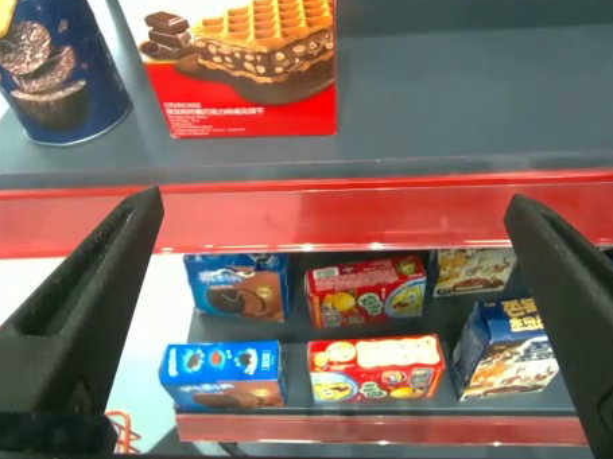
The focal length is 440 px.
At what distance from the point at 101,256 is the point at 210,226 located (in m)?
0.11

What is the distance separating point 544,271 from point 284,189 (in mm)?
116

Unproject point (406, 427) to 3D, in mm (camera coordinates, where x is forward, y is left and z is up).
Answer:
(462, -105, -209)

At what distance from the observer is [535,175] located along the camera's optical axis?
7.80 inches

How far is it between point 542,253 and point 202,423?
44.5cm

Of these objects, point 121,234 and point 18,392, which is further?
point 121,234

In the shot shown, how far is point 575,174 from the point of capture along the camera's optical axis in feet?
0.65

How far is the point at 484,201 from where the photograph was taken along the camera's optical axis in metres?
0.20

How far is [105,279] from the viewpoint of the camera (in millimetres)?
88

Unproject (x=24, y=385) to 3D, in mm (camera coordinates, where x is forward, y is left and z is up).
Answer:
(66, 43, -24)

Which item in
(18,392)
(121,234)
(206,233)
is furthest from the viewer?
(206,233)

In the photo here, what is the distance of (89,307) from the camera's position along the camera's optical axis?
0.08 meters

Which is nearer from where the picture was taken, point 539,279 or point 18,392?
point 18,392

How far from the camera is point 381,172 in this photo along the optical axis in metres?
0.20

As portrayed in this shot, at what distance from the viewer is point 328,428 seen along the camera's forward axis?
462 mm

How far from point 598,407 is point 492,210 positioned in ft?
0.42

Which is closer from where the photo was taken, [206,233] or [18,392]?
[18,392]

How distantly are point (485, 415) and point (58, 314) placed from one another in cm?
47.4

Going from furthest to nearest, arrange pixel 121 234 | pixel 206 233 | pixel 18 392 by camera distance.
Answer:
pixel 206 233 → pixel 121 234 → pixel 18 392

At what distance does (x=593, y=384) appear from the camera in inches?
3.39

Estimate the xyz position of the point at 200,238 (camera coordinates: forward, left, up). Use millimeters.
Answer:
(206, 50, -4)

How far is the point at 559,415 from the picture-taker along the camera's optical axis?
1.493 ft
